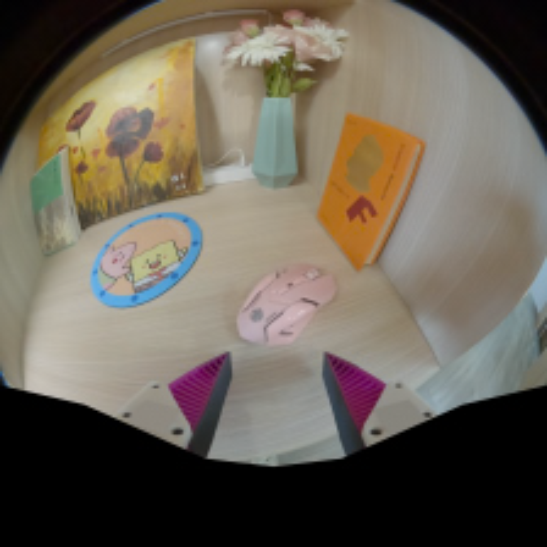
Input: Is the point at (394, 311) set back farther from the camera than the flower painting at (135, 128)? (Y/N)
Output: N.
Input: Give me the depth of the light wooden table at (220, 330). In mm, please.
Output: 219 millimetres.
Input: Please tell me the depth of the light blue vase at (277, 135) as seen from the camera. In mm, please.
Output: 334 millimetres.
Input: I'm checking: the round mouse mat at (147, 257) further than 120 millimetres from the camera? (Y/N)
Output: Y.
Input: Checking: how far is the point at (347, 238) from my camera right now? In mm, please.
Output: 283 millimetres.
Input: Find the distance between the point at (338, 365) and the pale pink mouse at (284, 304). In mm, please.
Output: 86 millimetres.
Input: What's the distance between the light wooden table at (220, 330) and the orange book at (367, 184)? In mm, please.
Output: 241 millimetres.
